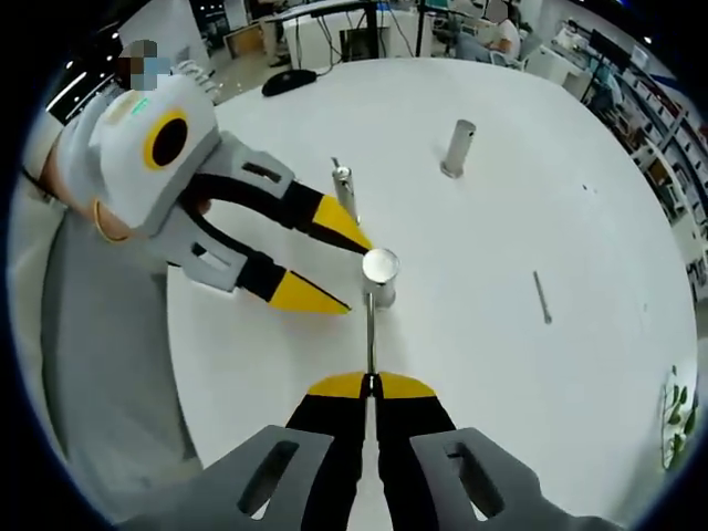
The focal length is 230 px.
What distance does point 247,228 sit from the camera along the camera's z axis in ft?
0.698

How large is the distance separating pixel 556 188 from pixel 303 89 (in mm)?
447

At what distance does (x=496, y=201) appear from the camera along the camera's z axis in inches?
8.40

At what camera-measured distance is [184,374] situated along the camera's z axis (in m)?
0.160

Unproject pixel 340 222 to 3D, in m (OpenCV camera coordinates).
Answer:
(-0.015, -0.028, 0.138)

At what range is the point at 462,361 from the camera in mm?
161

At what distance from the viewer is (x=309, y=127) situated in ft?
0.887

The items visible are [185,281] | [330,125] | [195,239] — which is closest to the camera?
[195,239]

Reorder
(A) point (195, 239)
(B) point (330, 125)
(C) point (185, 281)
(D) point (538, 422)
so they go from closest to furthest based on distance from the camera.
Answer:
(A) point (195, 239)
(D) point (538, 422)
(C) point (185, 281)
(B) point (330, 125)

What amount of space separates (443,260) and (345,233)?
95 millimetres

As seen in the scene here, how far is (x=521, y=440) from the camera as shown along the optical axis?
0.128 m

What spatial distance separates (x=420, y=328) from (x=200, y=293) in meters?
0.206

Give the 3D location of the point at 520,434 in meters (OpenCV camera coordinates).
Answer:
(0.133, 0.141, 0.131)

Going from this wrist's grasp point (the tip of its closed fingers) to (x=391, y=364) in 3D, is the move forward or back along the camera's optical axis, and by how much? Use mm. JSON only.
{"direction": "forward", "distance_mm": 38}

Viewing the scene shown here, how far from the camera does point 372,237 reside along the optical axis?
20.2cm

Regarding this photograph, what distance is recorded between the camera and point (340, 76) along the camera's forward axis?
0.341m

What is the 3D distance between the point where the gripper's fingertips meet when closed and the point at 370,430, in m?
0.061

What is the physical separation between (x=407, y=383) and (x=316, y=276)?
123 millimetres

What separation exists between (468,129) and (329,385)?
22.1 cm

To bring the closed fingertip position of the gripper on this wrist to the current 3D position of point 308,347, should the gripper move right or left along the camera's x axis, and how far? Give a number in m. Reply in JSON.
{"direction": "left", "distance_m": 0.048}

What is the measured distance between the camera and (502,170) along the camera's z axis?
23.1cm

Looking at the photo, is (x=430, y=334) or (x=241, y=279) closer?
(x=241, y=279)

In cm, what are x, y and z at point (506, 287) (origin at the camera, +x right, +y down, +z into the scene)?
(12.4, 1.5, 18.0)

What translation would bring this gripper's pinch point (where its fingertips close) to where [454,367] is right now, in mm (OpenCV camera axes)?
(64, 12, 34)

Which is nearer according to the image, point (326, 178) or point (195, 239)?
point (195, 239)

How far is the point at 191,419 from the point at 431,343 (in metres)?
0.235

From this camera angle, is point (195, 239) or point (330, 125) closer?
point (195, 239)
